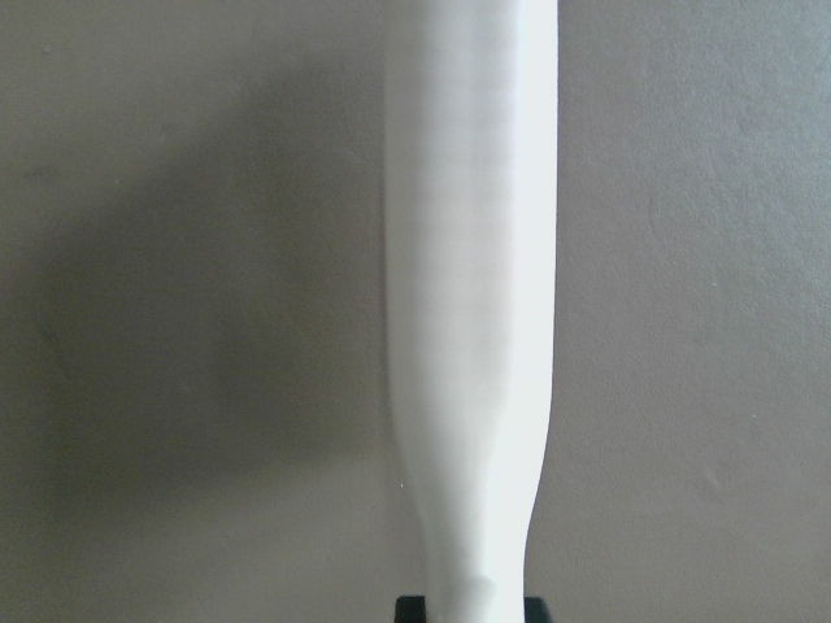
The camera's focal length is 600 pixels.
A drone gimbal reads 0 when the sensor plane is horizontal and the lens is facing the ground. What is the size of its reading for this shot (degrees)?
4

